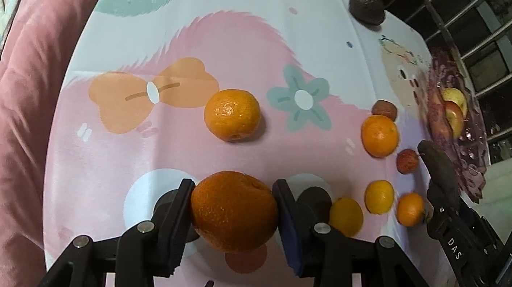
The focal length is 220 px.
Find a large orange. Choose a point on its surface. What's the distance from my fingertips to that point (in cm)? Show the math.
Where the fingertips would meet: pixel (230, 188), depth ~ 13.1 cm
Large orange: pixel (234, 212), depth ~ 8.8 cm
Forward = object depth - fingertip depth = 8.8 - 13.1 = -4.3 cm
Right of the fingertips ~ 0.2 cm
Down from the fingertips ~ -0.1 cm
Distance = sqrt(forward**2 + right**2 + down**2) = sqrt((-4.3)**2 + 0.2**2 + (-0.1)**2) = 4.3 cm
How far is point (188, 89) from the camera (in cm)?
18.4
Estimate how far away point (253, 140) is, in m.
0.18
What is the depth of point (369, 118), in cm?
20.3
